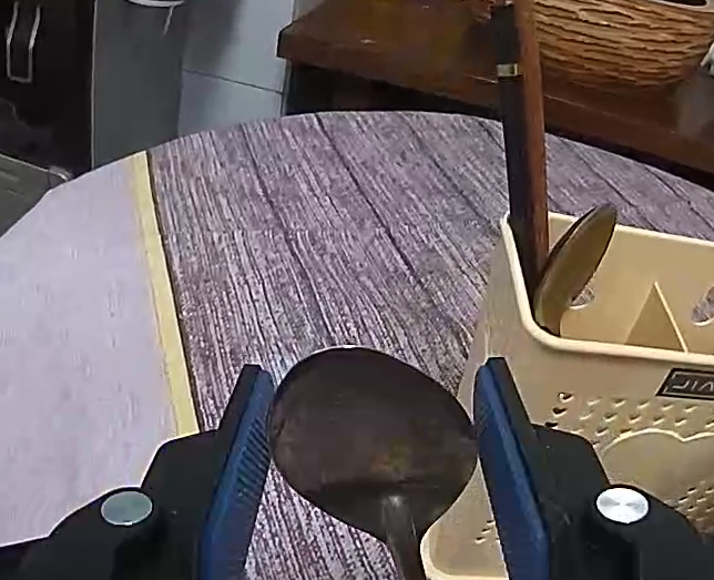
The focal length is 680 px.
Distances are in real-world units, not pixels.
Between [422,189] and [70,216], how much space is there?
0.276m

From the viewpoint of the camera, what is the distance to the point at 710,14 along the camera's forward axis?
75.3 centimetres

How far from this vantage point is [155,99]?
909 millimetres

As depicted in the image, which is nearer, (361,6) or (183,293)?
(183,293)

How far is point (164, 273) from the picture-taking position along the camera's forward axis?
0.406 m

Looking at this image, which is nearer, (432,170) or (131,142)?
(432,170)

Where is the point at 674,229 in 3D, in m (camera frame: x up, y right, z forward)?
(0.049, 0.286, 0.566)

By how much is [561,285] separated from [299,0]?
30.58 inches

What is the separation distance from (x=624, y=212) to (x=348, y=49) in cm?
42.2

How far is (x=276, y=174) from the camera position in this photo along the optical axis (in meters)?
0.527

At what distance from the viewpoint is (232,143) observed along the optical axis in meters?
0.552

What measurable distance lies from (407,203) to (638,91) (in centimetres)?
49.5

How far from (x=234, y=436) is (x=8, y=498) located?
23.1 cm

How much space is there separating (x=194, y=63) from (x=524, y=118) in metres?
0.847

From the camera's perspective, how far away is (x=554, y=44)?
2.585 feet

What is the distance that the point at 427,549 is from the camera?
0.942 ft

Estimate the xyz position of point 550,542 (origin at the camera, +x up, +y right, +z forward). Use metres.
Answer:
(-0.031, 0.023, 0.077)

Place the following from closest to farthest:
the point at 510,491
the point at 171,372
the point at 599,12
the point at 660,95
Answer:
the point at 510,491 → the point at 171,372 → the point at 599,12 → the point at 660,95

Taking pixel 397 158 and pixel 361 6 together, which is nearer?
pixel 397 158

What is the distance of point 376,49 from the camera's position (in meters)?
0.822

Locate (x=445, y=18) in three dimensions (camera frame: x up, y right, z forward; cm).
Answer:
(41.5, 13.5, 98.0)

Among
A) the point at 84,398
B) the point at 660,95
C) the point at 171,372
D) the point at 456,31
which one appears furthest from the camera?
the point at 456,31

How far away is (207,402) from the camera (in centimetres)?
34.1
